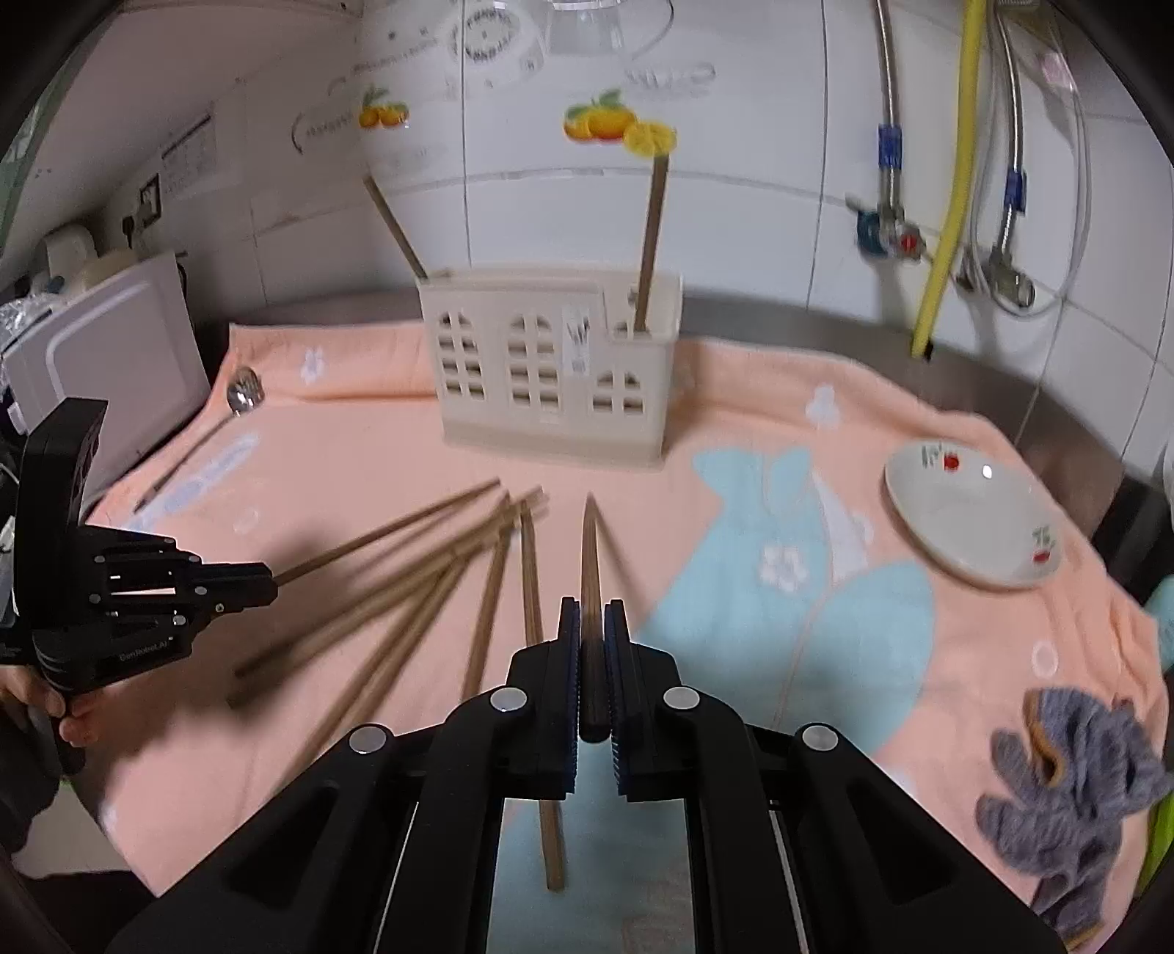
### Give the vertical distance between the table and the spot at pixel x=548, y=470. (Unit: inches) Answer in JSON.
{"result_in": 0.0}

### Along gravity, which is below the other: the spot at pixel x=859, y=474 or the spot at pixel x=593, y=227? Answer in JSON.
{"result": "spot at pixel x=859, y=474"}

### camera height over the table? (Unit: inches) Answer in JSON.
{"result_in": 7.9}

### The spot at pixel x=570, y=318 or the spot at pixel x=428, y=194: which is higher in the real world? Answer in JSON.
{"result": "spot at pixel x=428, y=194"}

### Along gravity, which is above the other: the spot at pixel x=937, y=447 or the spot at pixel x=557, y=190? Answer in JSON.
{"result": "spot at pixel x=557, y=190"}

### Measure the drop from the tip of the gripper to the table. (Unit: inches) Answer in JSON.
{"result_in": 3.6}

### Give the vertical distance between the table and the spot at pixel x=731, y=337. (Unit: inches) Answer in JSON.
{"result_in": 3.1}

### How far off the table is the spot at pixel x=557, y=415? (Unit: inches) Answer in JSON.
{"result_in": 1.6}

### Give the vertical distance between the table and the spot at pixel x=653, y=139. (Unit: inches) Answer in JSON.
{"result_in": 10.0}

